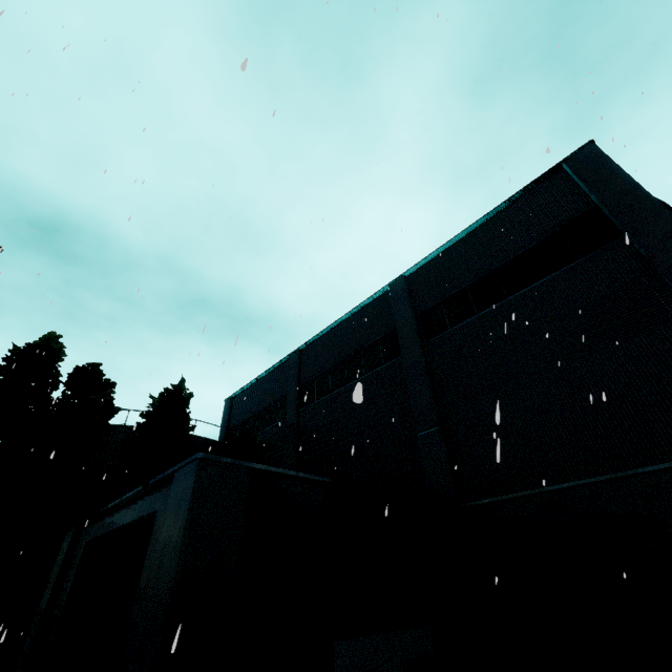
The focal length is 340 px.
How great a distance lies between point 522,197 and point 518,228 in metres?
1.41

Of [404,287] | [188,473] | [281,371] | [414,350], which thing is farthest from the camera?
[281,371]

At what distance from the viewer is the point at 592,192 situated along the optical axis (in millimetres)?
10688

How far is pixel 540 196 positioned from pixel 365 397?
33.7 ft

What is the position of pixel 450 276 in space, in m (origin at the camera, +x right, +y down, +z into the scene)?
(4.78, -2.47, 13.97)

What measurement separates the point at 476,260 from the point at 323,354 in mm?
9062

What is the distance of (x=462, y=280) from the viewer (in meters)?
13.4

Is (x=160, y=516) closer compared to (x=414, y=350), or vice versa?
(x=160, y=516)

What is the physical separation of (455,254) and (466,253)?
1.81 feet

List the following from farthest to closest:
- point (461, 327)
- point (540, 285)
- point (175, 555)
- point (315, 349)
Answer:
point (315, 349), point (461, 327), point (540, 285), point (175, 555)

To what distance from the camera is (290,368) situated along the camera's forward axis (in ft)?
66.4

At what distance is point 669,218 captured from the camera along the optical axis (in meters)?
8.88

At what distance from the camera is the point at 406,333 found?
14.3m

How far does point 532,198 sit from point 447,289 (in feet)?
14.4

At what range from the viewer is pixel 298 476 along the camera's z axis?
6445 millimetres

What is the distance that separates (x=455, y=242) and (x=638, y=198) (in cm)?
605

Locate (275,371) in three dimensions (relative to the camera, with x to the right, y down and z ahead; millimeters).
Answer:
(-3931, 2290, 21875)

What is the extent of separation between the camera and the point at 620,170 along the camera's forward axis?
10328 millimetres

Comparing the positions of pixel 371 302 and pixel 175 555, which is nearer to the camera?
pixel 175 555

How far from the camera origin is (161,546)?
5.13 m

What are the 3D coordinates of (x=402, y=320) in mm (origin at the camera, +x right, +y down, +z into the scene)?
(2925, -668, 14742)

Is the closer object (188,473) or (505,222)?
(188,473)

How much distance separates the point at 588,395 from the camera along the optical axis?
884 cm
